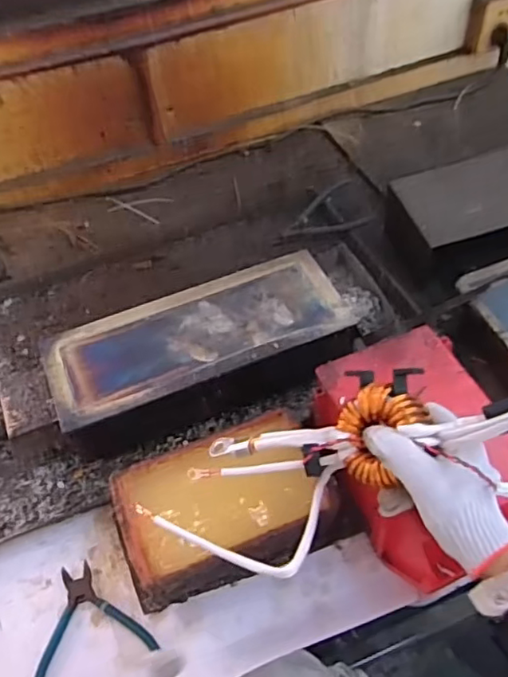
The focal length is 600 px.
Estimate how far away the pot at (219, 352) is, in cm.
71.3
